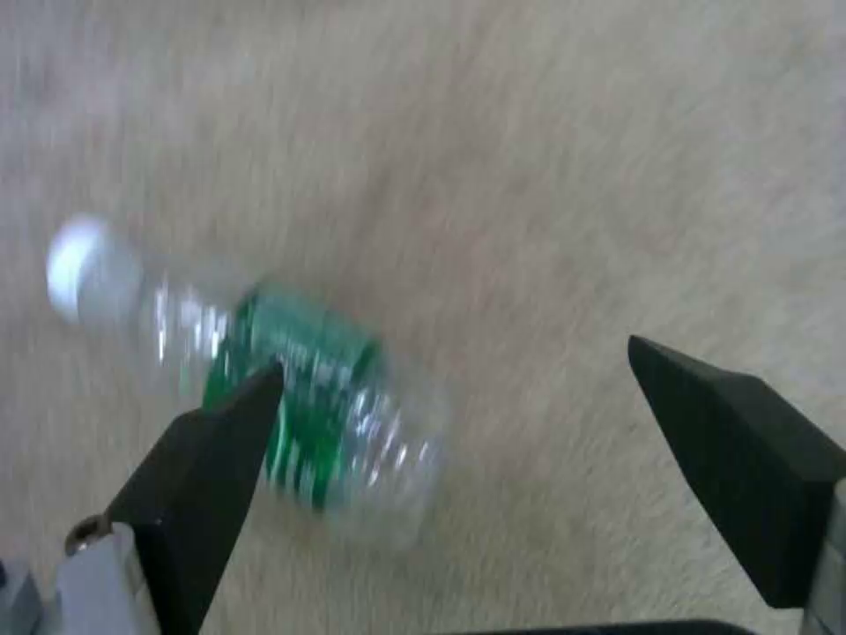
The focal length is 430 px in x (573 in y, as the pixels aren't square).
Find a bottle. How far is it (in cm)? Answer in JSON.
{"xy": [357, 439], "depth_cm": 16.9}
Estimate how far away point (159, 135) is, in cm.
23.4
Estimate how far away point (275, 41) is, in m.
0.253
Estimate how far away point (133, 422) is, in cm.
20.5
